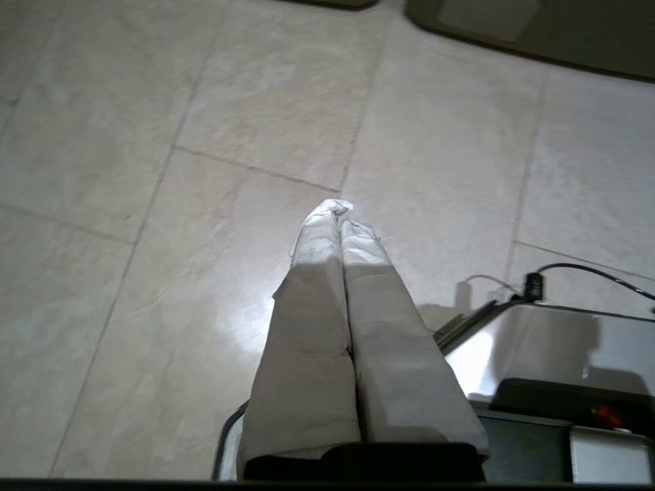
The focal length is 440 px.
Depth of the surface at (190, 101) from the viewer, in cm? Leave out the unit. 89.6
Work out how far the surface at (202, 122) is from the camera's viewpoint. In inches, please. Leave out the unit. 35.0
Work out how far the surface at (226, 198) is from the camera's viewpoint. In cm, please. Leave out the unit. 85.6
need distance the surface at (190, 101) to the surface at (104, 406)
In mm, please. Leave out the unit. 608
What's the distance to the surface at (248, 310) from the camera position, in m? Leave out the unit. 0.810
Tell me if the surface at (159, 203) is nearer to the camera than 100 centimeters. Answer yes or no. Yes
